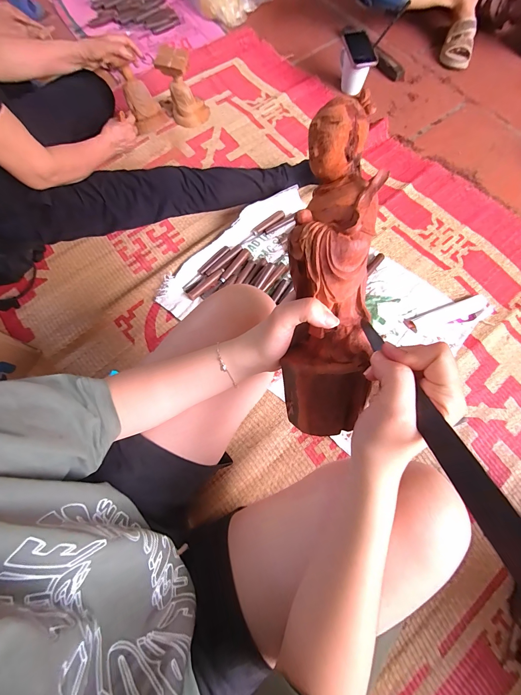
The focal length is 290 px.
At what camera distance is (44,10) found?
3.584 ft

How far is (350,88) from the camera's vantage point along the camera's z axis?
0.951 meters

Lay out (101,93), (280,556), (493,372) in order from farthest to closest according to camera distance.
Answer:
(101,93), (493,372), (280,556)

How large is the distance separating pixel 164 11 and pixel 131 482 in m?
1.610

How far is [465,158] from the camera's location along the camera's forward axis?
884 mm

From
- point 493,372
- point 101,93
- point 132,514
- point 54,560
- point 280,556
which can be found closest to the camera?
point 54,560

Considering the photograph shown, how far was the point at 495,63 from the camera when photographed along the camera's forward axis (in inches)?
39.93

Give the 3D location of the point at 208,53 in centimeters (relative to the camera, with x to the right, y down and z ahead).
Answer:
(-18.6, -106.0, 103.8)

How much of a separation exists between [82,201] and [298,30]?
45.02 inches

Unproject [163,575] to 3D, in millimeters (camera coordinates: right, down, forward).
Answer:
(-101, 238, 301)

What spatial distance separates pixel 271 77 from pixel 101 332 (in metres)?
1.084

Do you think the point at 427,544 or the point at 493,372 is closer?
the point at 427,544

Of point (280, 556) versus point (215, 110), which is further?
point (215, 110)

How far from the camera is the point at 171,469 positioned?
377 millimetres

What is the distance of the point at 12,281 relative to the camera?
751mm

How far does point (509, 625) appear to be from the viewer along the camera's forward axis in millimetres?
525

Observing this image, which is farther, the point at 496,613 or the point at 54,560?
the point at 496,613

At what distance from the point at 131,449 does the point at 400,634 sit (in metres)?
0.591

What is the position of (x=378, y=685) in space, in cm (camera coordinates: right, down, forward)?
(20.5, 58.7, 50.0)

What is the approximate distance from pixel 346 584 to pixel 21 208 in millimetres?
897

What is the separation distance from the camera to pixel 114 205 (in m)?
0.728

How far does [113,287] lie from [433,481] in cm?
79.0

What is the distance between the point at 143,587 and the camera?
276 millimetres
